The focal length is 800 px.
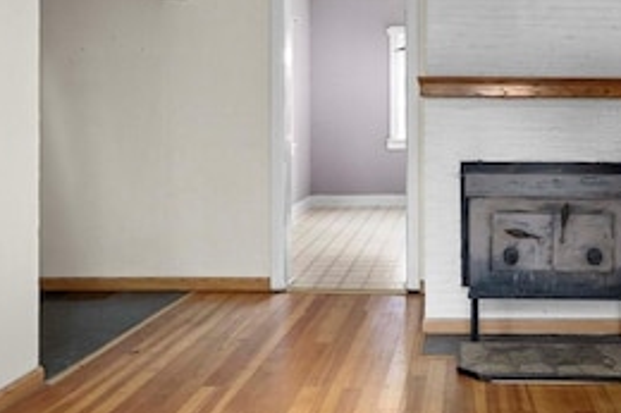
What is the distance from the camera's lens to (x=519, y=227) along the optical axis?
3.94m

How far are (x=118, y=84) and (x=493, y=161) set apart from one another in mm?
2572

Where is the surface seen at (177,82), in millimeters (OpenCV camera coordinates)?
(-818, -808, 5317)

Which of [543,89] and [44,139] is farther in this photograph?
[44,139]

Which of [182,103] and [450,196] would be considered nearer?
[450,196]

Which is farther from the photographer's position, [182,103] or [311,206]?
[311,206]

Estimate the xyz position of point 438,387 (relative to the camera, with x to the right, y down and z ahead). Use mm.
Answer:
(553, 767, 3420)

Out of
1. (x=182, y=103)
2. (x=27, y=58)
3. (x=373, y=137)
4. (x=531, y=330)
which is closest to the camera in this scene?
(x=27, y=58)

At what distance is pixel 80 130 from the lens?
18.1 ft

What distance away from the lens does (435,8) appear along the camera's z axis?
4.26m

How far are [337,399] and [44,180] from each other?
3054mm

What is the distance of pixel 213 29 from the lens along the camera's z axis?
206 inches

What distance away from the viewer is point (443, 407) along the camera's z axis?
3.19 m

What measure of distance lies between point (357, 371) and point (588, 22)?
2.21m

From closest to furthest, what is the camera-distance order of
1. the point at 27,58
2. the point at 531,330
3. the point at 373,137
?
the point at 27,58
the point at 531,330
the point at 373,137

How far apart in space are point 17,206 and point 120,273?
2075mm

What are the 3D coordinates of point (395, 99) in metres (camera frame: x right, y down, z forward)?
(1.05, -1.32, 9.65)

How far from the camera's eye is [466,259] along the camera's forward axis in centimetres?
403

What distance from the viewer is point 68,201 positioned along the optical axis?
557cm

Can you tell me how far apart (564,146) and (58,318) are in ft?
9.78

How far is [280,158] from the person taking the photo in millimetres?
5187

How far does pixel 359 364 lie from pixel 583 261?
4.00ft

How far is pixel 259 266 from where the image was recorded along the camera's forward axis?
5.31 metres
